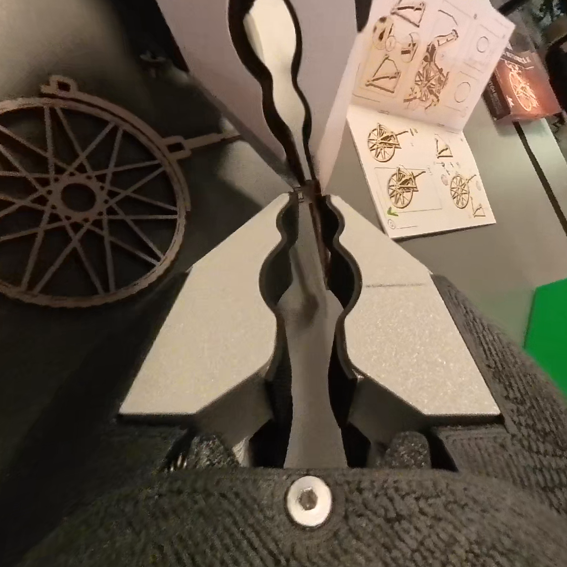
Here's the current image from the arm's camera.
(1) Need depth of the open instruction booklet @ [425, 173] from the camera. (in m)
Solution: It's about 0.255 metres away.
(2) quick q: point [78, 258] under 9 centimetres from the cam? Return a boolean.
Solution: False
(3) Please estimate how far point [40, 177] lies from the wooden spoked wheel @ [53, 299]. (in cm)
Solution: ~3.6 centimetres
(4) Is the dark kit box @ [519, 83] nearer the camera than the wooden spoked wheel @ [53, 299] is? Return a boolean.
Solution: False
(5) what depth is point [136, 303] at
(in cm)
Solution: Around 12.6 centimetres.
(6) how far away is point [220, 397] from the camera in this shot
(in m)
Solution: That's 0.071 metres.
